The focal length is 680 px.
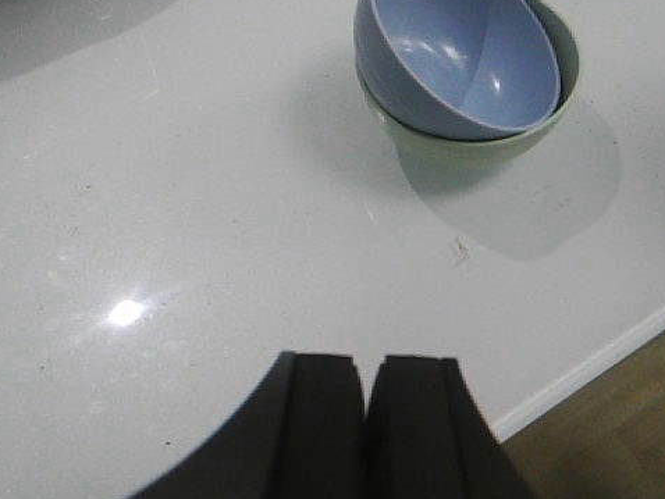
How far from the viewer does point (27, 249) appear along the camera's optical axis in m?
0.43

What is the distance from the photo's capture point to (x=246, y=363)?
381mm

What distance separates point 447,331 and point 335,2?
10.85 inches

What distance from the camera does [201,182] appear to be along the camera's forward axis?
1.455 feet

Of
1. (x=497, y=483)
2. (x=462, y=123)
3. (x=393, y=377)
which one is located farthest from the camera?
(x=462, y=123)

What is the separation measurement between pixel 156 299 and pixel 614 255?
0.27 m

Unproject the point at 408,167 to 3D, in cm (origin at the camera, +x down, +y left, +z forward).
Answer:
(-5.3, -4.9, 43.5)

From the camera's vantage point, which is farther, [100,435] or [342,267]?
[342,267]

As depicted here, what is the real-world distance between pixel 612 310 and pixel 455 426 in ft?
1.03

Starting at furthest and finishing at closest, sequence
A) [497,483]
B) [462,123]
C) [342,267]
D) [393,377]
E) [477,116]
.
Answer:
[477,116]
[342,267]
[462,123]
[393,377]
[497,483]

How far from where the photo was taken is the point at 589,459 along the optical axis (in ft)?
3.29

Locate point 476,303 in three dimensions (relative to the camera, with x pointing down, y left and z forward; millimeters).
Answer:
(31, -82, 385)

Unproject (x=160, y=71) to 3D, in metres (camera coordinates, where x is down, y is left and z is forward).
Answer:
(-0.126, 0.121, 0.494)

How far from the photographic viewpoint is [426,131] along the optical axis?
0.38 metres

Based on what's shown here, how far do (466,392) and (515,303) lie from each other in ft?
0.95

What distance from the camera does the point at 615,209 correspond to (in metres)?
0.41

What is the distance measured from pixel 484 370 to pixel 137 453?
0.19 metres

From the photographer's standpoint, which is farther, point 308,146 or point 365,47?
point 308,146

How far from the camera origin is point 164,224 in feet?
1.41

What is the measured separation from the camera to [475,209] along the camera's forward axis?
1.362 feet

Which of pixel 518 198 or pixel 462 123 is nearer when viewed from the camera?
pixel 462 123

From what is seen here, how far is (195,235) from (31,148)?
13.8 cm

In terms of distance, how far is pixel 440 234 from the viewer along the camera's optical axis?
1.341 ft
